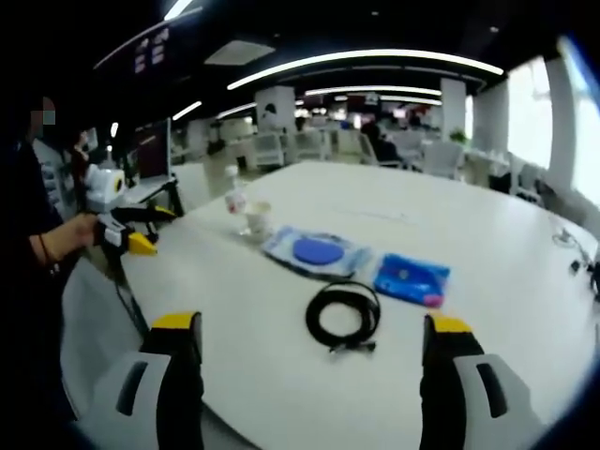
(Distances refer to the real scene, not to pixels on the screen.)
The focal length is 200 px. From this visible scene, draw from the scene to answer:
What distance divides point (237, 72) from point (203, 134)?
210.9 cm

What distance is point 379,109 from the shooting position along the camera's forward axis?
2.77 meters

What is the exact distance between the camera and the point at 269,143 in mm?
2872

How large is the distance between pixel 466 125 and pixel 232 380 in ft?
19.66

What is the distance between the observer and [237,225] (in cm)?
55.7

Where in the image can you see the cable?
(343, 314)

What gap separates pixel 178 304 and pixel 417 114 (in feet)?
19.92

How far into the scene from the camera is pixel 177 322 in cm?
7.8

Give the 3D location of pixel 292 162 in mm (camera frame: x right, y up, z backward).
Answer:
(-268, 1076, -3111)

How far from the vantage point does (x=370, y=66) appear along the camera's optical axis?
356.6 cm

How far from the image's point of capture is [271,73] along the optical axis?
11.976ft

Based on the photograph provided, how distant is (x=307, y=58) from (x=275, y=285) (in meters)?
4.45

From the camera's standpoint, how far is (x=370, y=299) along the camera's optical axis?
11.57 inches

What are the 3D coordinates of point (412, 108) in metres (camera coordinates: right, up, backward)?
(2.862, 3.337, -4.224)

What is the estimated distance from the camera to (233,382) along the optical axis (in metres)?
0.19

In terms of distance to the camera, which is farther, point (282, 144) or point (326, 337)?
point (282, 144)

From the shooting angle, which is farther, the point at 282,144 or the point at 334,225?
the point at 282,144

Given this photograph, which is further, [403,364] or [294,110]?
[294,110]
